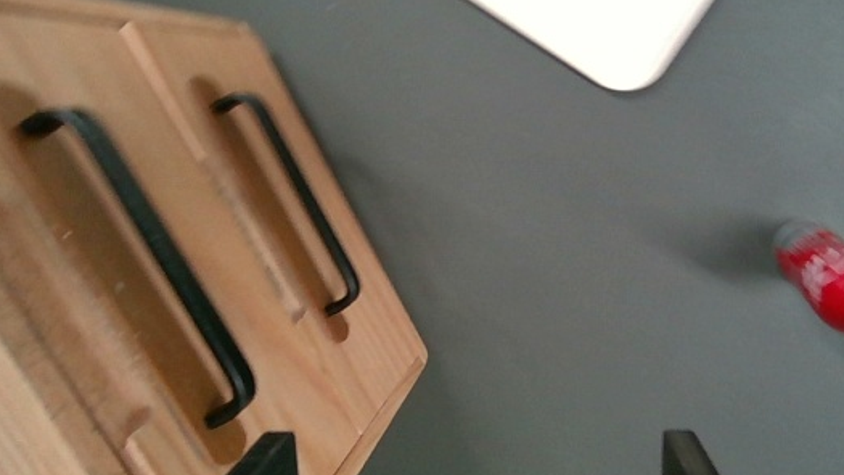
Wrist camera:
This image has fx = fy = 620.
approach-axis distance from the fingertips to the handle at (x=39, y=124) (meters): 0.14
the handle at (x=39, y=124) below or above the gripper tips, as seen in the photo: above
